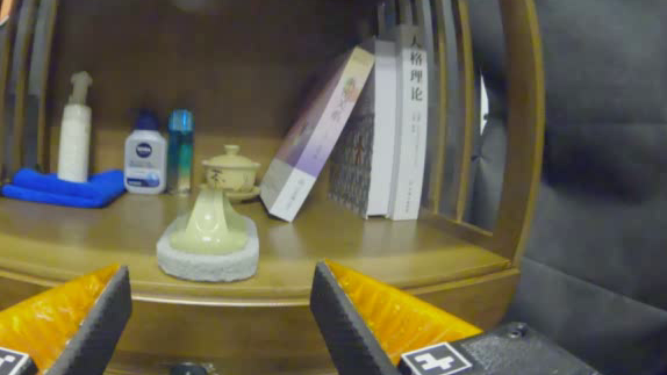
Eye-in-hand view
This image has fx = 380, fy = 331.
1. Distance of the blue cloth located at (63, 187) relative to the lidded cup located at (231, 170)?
Straight line: 22.2 cm.
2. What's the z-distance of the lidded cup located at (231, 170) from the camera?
The depth is 48.5 cm.
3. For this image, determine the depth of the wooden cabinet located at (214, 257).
Approximately 24.7 cm.
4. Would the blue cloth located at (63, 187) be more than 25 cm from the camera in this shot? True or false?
true
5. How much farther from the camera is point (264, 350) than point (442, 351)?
Approximately 15.1 cm.
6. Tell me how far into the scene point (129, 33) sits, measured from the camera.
45.5 cm or so.
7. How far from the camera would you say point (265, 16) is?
51.0 cm, roughly.
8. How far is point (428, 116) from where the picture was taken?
About 44.4 cm.
